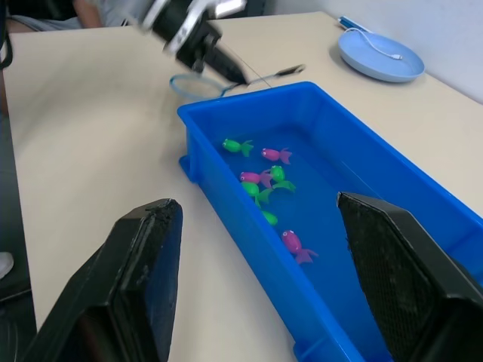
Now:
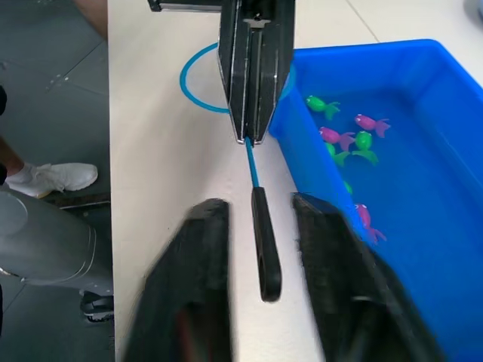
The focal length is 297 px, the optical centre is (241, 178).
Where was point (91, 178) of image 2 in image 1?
[6, 268]
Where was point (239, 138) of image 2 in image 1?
moved
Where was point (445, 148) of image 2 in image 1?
[341, 166]
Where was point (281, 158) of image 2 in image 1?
[205, 202]
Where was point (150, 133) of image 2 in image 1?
[70, 203]
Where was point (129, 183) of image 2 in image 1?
[53, 258]
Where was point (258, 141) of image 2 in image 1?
moved
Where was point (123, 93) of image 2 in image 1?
[35, 167]
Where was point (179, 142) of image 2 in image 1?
[102, 205]
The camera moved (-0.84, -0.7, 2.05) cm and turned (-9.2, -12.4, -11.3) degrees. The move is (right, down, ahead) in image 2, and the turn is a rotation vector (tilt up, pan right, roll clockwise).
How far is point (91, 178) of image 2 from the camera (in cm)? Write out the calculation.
Match in image 1: (6, 268)
Lens distortion: small
Corrected for the turn = (6, 268) rotated by (9.2, 12.4, 11.3) degrees = (93, 175)
Disparity in y = 175 − 178 = -3 px, too small to triangulate
Depth by eye ≈ 93.3 cm
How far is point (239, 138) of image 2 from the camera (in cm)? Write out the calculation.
Match in image 1: it moved, so can't triangulate
Depth by eye ≈ 12.3 cm
